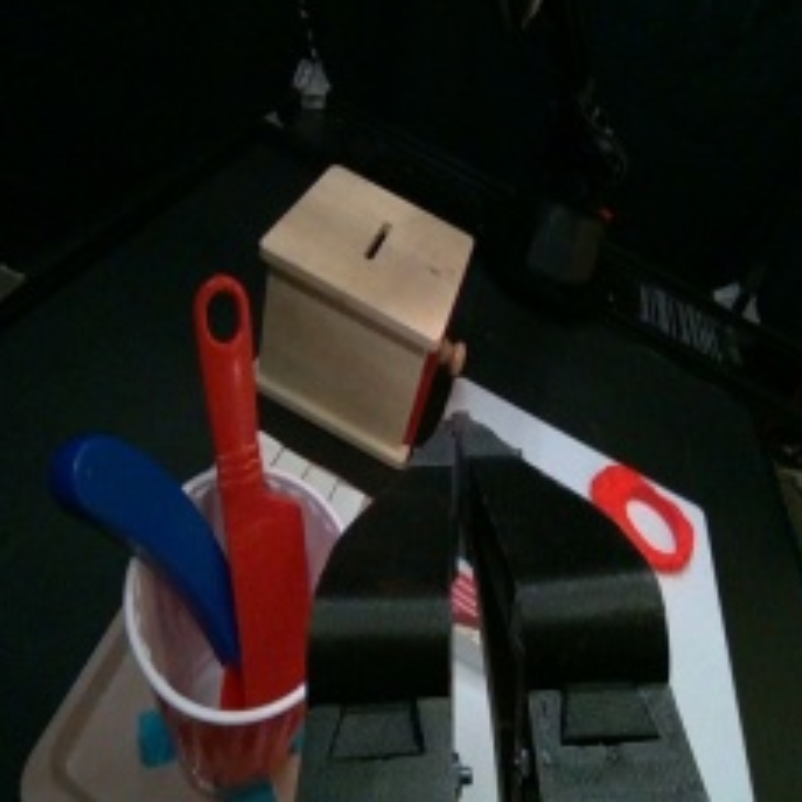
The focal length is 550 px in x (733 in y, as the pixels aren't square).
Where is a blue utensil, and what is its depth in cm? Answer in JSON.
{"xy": [103, 481], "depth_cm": 20.1}
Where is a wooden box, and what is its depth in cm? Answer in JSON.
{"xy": [362, 285], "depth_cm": 42.6}
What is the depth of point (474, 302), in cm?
69.6
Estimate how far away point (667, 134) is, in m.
0.890
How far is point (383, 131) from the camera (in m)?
0.960
